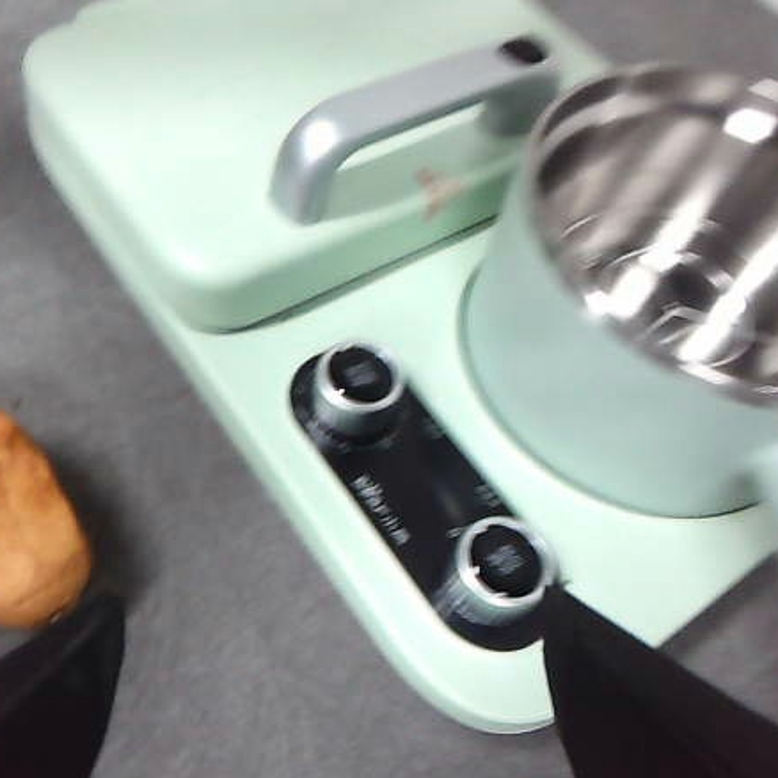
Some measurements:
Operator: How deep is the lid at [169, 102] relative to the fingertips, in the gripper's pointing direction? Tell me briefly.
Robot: I'd say 10.2 in.
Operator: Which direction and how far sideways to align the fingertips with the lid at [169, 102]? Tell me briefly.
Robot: Looks like 2.7 in left.
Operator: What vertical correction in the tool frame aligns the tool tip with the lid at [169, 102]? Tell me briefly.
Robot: I'd say 3.0 in up.
